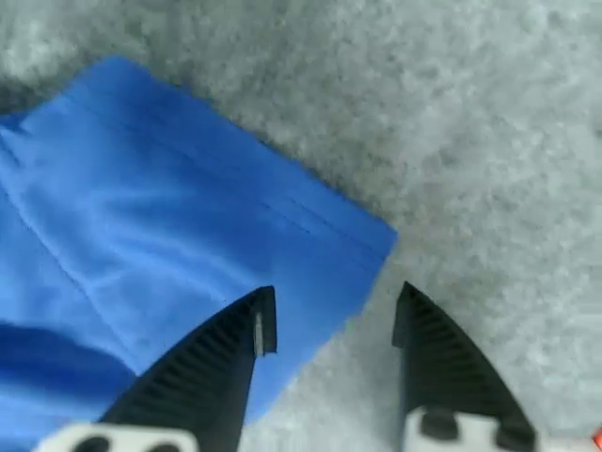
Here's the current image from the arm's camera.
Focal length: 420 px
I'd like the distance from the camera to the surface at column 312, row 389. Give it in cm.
The camera is 17.8 centimetres from the surface at column 312, row 389.
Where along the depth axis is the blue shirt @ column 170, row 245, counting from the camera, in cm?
About 15.2 centimetres from the camera.
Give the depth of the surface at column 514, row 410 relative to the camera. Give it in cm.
It's about 8.1 centimetres away.
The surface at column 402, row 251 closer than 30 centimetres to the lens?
yes
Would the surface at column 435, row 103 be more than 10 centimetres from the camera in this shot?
yes
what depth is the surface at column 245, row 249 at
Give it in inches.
Roughly 6.0 inches.
